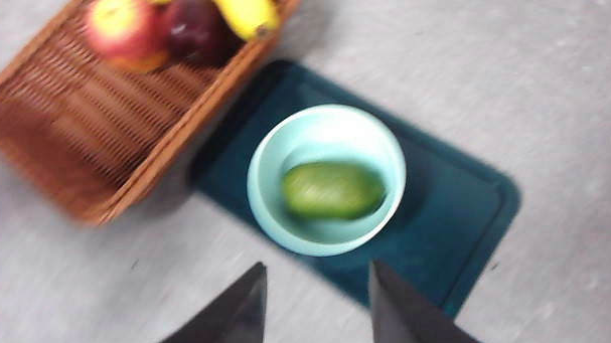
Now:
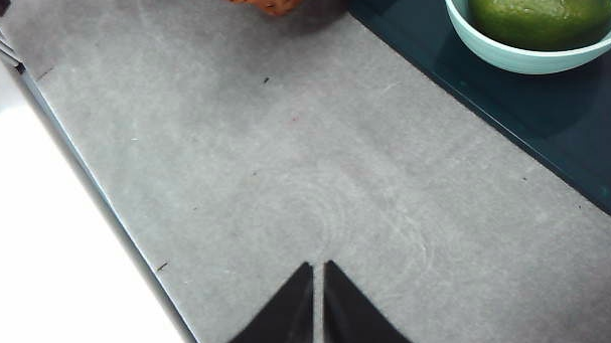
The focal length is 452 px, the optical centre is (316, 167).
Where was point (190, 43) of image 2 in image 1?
[61, 238]
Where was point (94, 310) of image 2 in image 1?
out of view
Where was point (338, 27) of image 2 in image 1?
[189, 205]
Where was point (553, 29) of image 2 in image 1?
[340, 216]
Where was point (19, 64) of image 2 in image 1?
out of view
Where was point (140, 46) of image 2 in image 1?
[14, 247]
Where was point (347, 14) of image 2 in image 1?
[195, 193]
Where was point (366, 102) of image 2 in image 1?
[222, 272]
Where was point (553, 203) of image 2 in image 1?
[369, 338]
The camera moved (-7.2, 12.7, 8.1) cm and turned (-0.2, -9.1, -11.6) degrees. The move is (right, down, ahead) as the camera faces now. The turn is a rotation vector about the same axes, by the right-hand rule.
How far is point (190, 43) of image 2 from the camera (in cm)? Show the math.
Match in image 1: (61, 238)
Lens distortion: small
With the camera's turn undone = (61, 238) rotated by (0.2, 9.1, 11.6) degrees = (140, 189)
Shift in y = 189 - 43 = 146 px
Pixels from centre = 189 - 167 = 22 px
Depth = (focal length · move down - pixels from centre · move ahead) / shift = (452 · 12.7 - 22 · 8.1) / 146 = (5740.4 - 178.2) / 146 = 5562.2 / 146 = 38.1 cm
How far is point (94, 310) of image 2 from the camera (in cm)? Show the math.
Match in image 1: out of view, so can't triangulate
Depth by eye ≈ 31.9 cm
